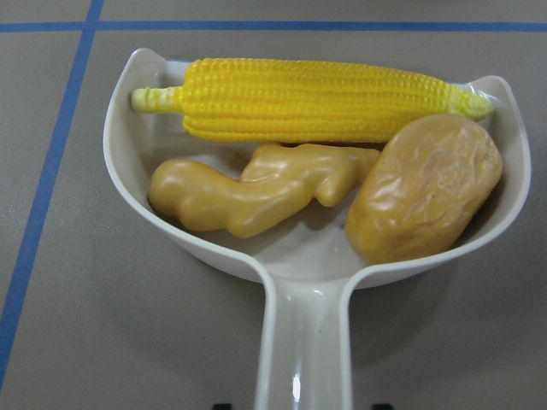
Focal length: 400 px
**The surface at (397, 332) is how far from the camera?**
Approx. 206mm.

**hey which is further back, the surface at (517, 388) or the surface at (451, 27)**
The surface at (451, 27).

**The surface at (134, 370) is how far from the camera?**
Approx. 197mm.

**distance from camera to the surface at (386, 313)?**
Approx. 210mm.

